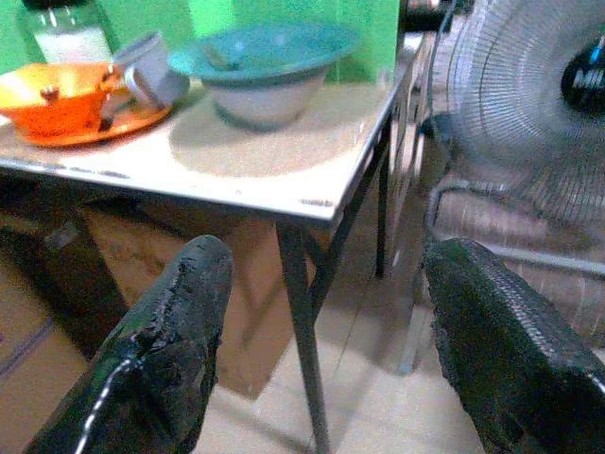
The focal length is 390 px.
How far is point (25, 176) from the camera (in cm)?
43.5
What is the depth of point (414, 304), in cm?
75.9
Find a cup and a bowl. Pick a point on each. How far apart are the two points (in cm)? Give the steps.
Cup: at (156, 85), depth ≈ 49.3 cm
Bowl: at (276, 56), depth ≈ 49.5 cm
Difference in the image plane ≈ 15.9 cm
Depth difference = 49.5 - 49.3 = 0.2 cm
Straight-line distance = √(difference in the image plane² + depth difference²) = √(15.9² + 0.2²) = 15.9 cm
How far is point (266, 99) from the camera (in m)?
0.404
